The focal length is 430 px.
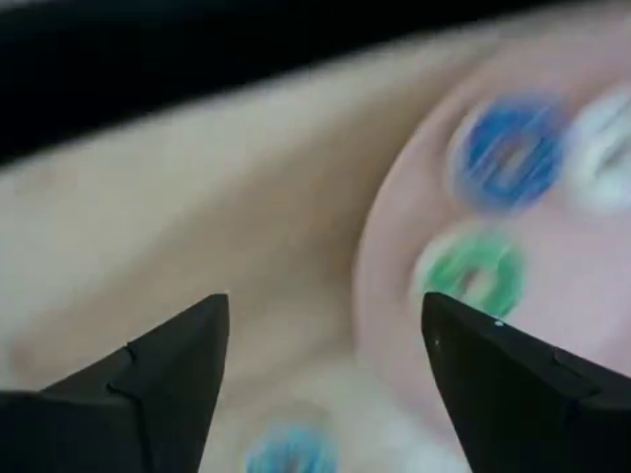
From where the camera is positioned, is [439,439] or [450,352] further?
[439,439]

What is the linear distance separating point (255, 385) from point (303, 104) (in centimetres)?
15.2

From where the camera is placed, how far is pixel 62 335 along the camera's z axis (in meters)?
0.211

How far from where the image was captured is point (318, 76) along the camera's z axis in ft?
0.647

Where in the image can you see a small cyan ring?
(291, 451)

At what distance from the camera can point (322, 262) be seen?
0.729 feet

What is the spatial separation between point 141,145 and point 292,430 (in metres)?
0.177

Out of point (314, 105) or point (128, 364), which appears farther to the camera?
point (314, 105)

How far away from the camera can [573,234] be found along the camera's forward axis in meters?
0.225

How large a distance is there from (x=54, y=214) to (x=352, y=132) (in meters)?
0.148

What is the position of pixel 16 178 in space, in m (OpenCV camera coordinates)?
(-0.139, -0.027, 0.189)

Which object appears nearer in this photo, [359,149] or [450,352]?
[450,352]

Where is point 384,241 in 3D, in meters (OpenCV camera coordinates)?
(0.032, 0.002, 0.202)

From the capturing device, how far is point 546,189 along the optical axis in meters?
0.210

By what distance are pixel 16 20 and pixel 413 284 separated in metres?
0.207

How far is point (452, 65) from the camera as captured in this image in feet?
0.670

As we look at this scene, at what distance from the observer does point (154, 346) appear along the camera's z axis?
7.4 cm

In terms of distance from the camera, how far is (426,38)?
0.642 feet
